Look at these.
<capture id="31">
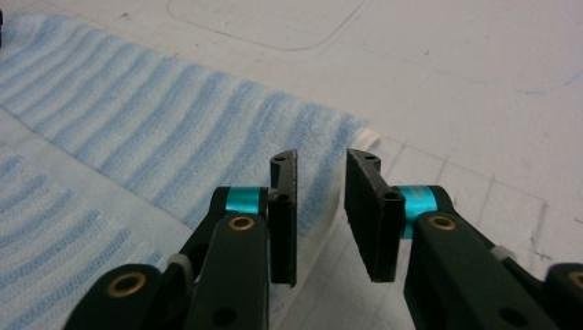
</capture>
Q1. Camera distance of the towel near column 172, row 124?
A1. The depth is 15.9 centimeters.

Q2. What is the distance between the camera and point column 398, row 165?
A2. 13.4 centimeters or so.

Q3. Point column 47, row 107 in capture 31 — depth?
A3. Somewhere near 17.6 centimeters.

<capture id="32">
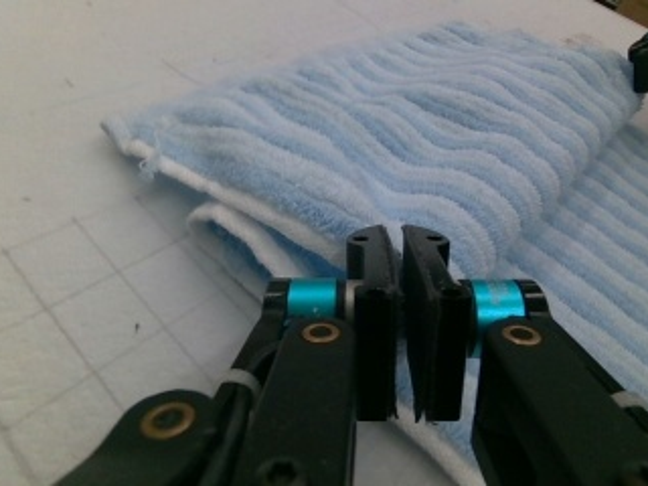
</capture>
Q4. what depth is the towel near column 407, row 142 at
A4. Approximately 17.0 centimeters.

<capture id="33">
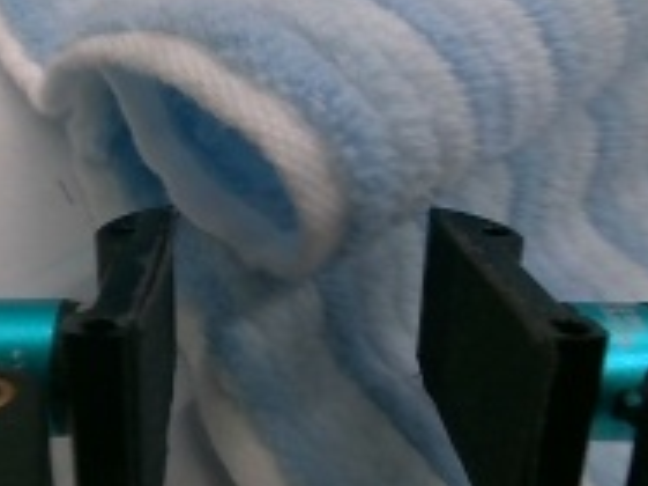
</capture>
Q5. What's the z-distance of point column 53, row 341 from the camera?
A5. Estimated at 7.4 centimeters.

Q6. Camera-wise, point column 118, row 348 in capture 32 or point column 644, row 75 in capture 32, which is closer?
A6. Closer: point column 118, row 348 in capture 32

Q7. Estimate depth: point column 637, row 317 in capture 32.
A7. That's 16.7 centimeters.

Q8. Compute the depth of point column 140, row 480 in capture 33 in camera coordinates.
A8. Approximately 7.0 centimeters.

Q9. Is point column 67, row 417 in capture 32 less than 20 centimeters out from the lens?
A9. Yes

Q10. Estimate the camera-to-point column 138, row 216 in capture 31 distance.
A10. Depth: 13.0 centimeters.

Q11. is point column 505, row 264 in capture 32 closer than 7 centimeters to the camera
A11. No

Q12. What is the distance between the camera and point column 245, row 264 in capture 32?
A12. 12.9 centimeters, roughly.

